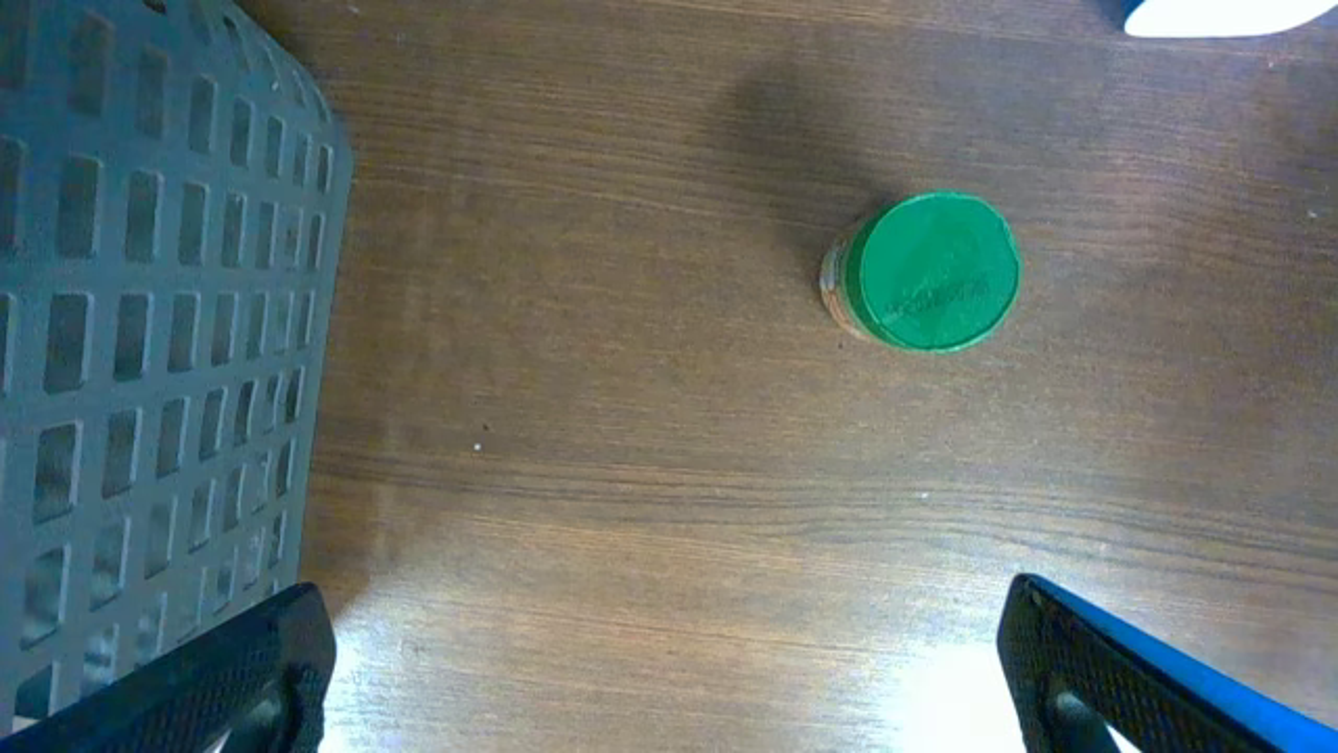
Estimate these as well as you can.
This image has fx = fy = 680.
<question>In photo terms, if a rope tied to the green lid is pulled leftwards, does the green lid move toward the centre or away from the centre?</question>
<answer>Toward the centre.</answer>
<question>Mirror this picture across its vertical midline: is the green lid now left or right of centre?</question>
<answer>Left.</answer>
